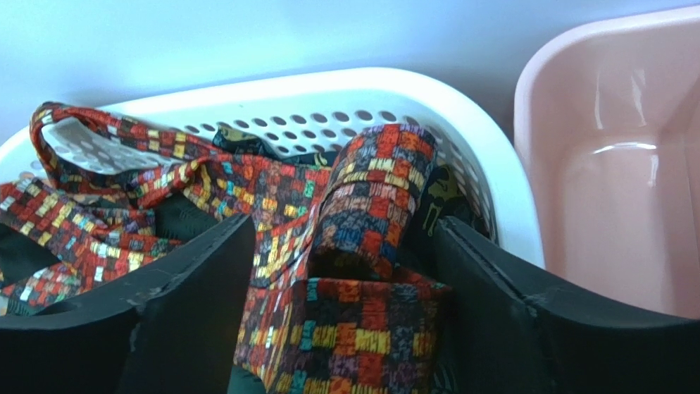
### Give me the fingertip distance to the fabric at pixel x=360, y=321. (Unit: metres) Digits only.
0.038

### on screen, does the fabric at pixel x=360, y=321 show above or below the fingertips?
below

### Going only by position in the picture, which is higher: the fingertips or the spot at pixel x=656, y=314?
the fingertips

